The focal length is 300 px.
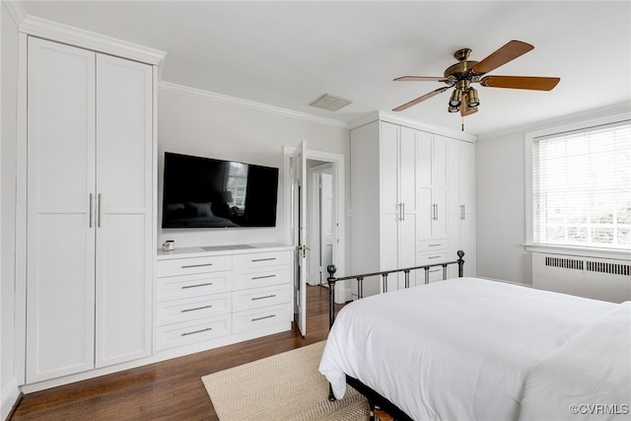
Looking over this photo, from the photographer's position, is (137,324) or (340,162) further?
(340,162)

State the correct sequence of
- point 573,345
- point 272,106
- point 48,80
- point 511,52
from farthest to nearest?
point 272,106
point 48,80
point 511,52
point 573,345

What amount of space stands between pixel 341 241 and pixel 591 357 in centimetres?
329

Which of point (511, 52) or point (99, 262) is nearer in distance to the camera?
point (511, 52)

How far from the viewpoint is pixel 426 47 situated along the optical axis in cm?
240

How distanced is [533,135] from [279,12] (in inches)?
167

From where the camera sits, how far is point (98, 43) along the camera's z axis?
229 centimetres

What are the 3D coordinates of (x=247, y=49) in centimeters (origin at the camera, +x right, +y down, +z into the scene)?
(-56, -132, 247)

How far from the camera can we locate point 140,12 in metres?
2.02

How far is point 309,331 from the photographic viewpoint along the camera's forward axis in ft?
10.7

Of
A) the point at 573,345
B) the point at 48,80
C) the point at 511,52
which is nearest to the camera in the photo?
the point at 573,345

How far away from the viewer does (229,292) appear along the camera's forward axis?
2932mm

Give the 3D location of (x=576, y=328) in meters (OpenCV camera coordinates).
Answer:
(1.27, 0.58, 1.46)

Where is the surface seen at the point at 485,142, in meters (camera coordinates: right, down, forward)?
(2.86, -1.14, 5.04)

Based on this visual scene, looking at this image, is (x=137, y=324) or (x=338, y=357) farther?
(x=137, y=324)

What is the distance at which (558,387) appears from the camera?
101cm

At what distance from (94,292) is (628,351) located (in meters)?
3.10

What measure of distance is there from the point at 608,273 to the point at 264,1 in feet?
15.5

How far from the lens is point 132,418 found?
189 cm

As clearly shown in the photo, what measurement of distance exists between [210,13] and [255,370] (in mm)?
2668

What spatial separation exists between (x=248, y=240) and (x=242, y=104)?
1.61 m

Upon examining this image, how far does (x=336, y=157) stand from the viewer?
169 inches

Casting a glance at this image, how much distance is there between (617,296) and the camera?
11.7 feet
